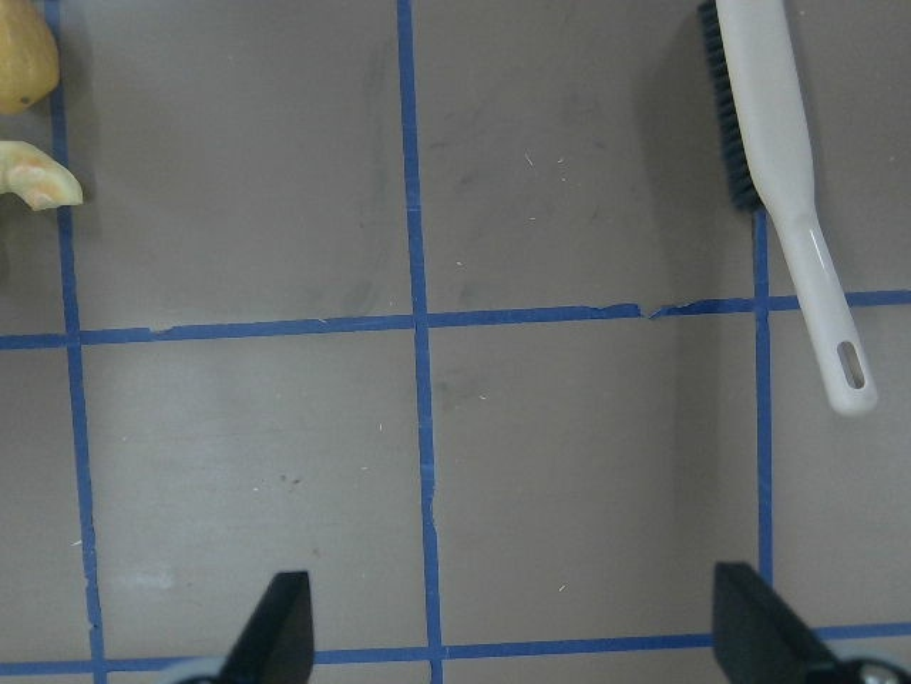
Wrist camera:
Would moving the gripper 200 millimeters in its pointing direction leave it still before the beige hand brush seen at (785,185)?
yes
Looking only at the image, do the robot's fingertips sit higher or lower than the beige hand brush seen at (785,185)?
lower
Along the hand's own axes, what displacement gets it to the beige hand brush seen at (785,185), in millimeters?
right: 183 millimeters; up: 128 millimeters; forward: 254 millimeters
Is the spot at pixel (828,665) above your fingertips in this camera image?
no
